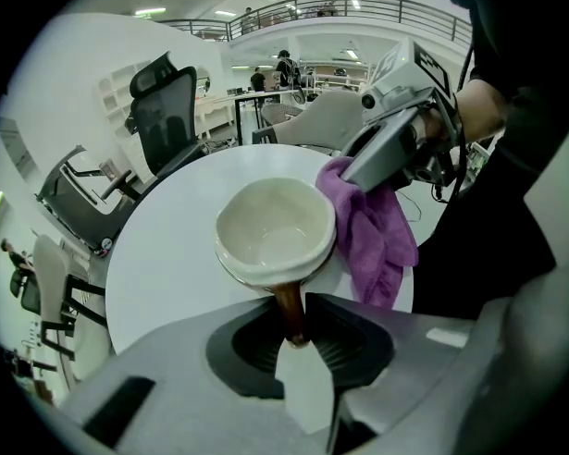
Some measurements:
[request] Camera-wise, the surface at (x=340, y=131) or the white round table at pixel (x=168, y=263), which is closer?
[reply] white round table at pixel (x=168, y=263)
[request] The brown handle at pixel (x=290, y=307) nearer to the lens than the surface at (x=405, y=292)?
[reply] Yes.
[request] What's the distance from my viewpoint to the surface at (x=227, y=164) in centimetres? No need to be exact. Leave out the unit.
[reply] 29
